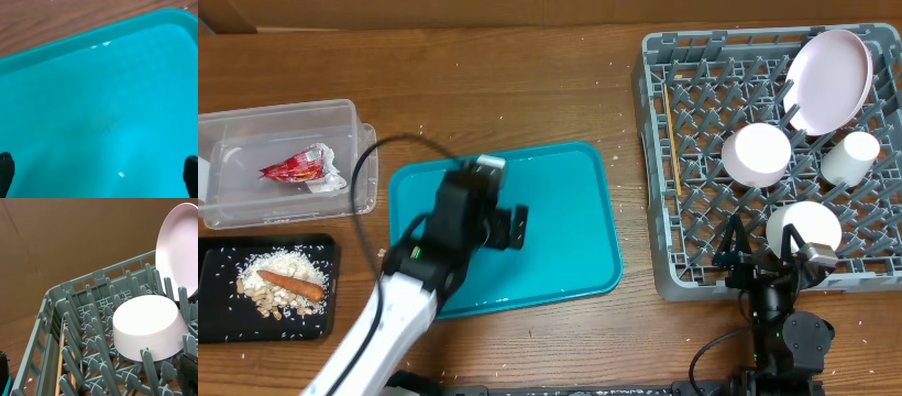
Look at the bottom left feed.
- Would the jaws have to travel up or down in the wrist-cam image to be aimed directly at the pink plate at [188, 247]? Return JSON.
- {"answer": "up"}
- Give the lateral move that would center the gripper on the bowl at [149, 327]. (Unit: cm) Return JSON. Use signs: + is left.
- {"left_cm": -7.7}
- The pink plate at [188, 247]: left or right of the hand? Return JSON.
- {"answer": "right"}
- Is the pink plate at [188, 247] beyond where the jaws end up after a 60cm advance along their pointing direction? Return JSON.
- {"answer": false}
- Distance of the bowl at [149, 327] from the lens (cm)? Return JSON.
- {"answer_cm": 24.3}
